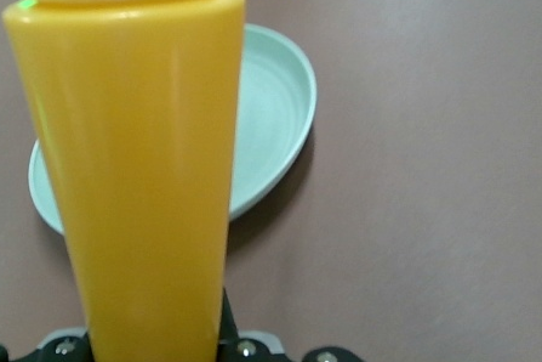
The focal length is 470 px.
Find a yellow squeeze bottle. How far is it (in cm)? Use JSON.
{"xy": [125, 27], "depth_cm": 6.5}
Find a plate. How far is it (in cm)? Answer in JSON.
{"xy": [277, 102], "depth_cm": 30.7}
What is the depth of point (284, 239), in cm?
24.5
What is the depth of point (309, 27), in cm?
36.8
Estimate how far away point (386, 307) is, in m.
0.207
